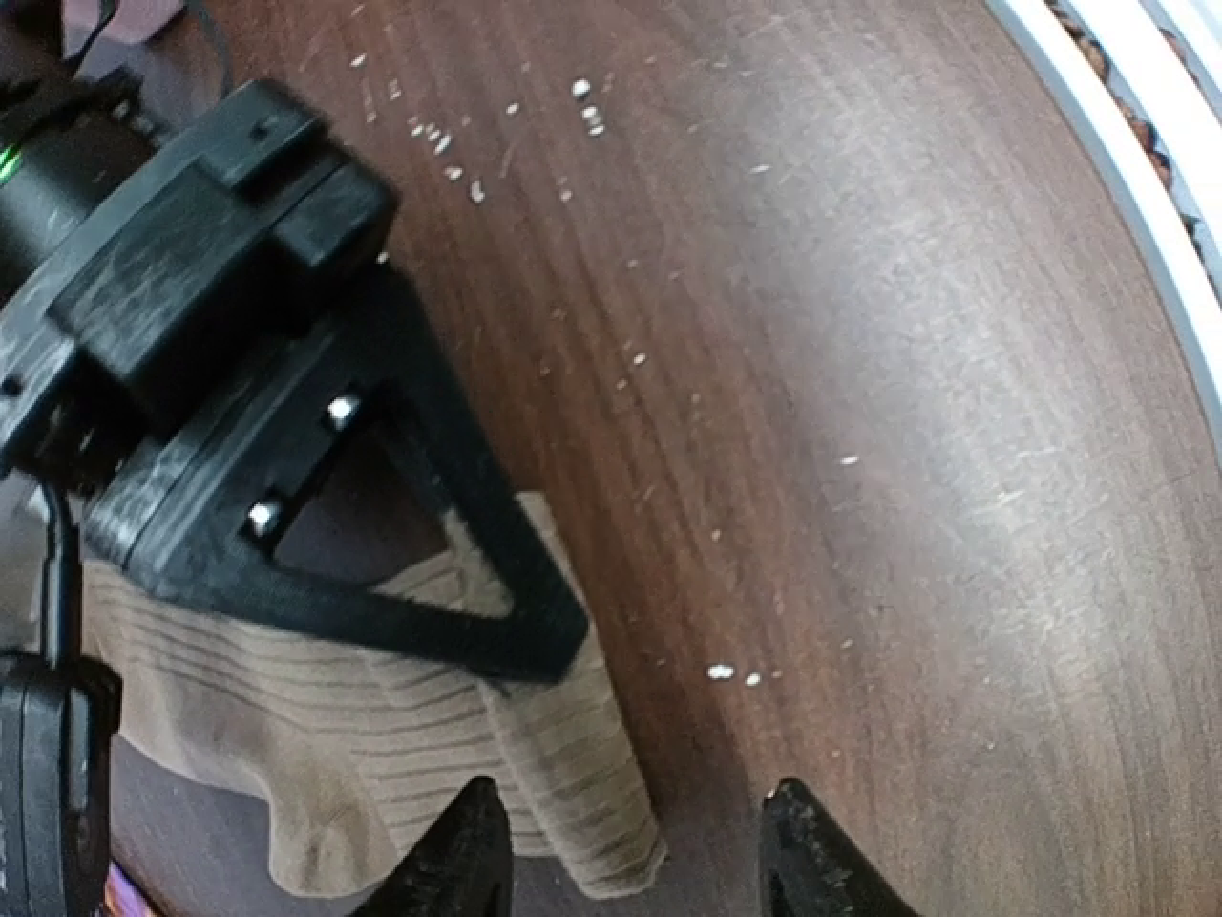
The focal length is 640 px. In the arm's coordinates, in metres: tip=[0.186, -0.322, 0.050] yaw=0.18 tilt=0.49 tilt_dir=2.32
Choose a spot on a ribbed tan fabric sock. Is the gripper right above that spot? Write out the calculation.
Ribbed tan fabric sock: at (358, 740)
Spot straight below the gripper: (688, 716)
Error right in the image ≈ -0.088 m
Error up in the image ≈ -0.019 m
Image right, in the arm's axes = (cos(yaw), sin(yaw)) = (cos(0.18), sin(0.18)) = (0.984, 0.179)
Image up, in the arm's axes = (-sin(yaw), cos(yaw)) = (-0.179, 0.984)
Move = error right × image right + error up × image up = -0.088 × (0.984, 0.179) + (-0.019) × (-0.179, 0.984) = (-0.083, -0.034) m
Target = tip + move = (0.186, -0.322) + (-0.083, -0.034) = (0.103, -0.356) m
Distance to move = √((-0.083)² + (-0.034)²) = 0.090 m
Lined up (within 0.02 m)? 0.090 ≥ 0.02, so no
